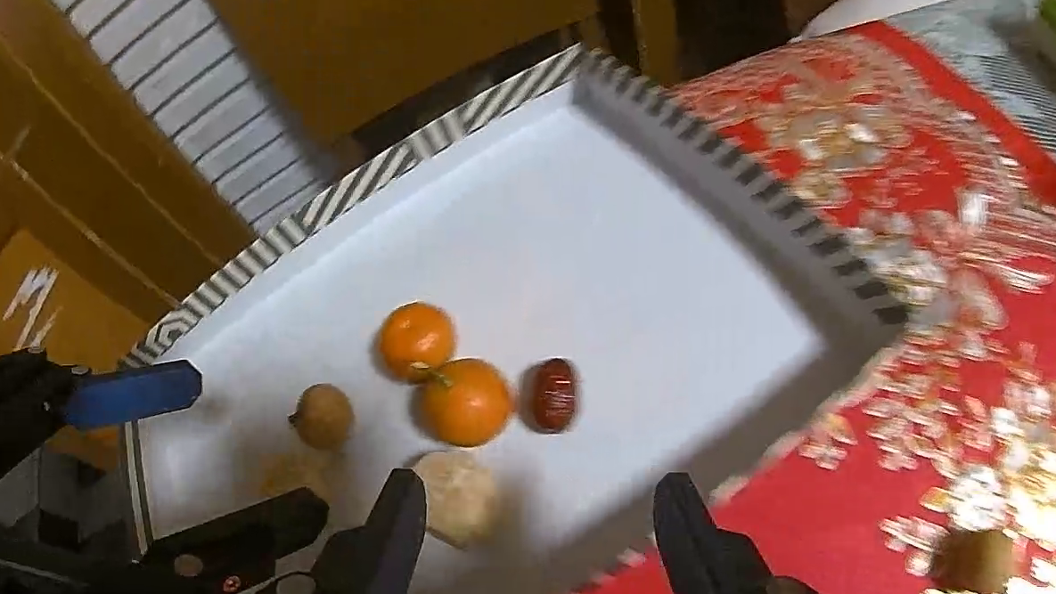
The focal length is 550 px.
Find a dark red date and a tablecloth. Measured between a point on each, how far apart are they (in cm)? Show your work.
Dark red date: pixel (552, 395), depth ≈ 20.2 cm
Tablecloth: pixel (992, 351), depth ≈ 17.6 cm
Offset across the image ≈ 19.2 cm
Depth offset = 20.2 - 17.6 = 2.6 cm
Total distance = √(offset across the image² + depth offset²) = √(19.2² + 2.6²) = 19.4 cm
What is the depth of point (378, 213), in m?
0.289
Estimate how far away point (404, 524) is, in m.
0.096
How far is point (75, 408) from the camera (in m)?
0.133
